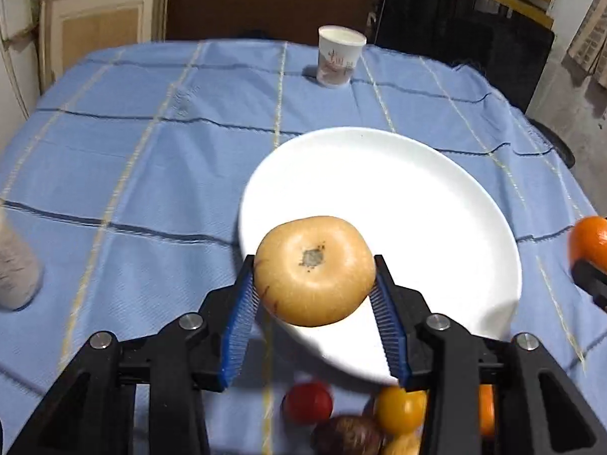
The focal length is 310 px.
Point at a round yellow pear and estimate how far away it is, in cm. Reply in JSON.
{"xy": [314, 271], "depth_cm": 10.6}
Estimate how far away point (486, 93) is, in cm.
54.7
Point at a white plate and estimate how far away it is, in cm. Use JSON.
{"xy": [408, 188], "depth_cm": 31.8}
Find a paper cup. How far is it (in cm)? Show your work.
Pixel: (339, 57)
Edge pixels: (317, 55), (360, 57)
Apparent span = sqrt((360 - 317)^2 + (57 - 55)^2) = 43 px
True span ≈ 6.3 cm
Distance = focal length * true span / apparent span = 310 * 6.3 / 43 = 45.4 cm
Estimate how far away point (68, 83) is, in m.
0.368
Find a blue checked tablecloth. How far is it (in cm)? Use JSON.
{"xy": [142, 168], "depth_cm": 28.6}
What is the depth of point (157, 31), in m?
0.986
